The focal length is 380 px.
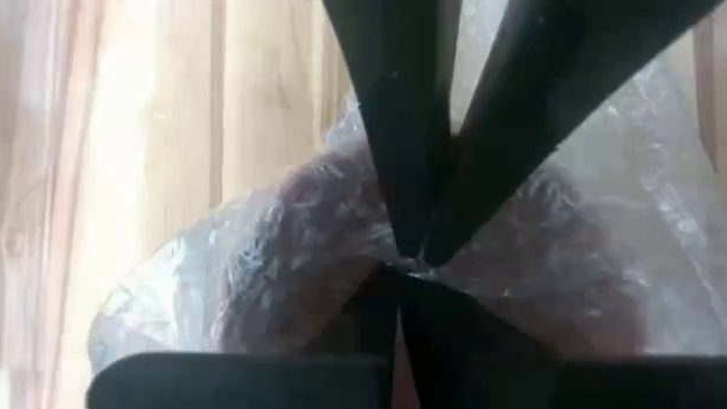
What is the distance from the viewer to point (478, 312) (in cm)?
7.2

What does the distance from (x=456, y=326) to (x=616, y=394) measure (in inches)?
1.29

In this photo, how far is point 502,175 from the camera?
6.8cm

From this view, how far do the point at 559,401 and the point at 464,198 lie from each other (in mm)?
44

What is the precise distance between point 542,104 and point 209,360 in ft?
0.182

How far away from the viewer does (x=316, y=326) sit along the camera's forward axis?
0.114 meters

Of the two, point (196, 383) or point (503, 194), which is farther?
point (503, 194)

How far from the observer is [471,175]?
70 mm

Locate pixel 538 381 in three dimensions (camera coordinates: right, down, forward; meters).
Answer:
(0.018, 0.018, 0.039)

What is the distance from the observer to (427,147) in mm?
69

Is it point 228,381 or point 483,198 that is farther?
point 483,198

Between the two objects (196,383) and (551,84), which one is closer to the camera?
(196,383)

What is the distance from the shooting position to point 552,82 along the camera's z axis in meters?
0.054

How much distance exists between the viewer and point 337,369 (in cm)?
3.3

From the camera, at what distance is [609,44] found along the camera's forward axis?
4.9 cm

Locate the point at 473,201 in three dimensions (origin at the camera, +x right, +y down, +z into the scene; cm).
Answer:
(2.2, -0.1, 7.5)

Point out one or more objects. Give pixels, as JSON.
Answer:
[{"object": "pink mug", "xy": [300, 230]}, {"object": "bubble wrap gathers", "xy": [413, 267]}]

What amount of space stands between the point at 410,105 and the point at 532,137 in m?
0.020
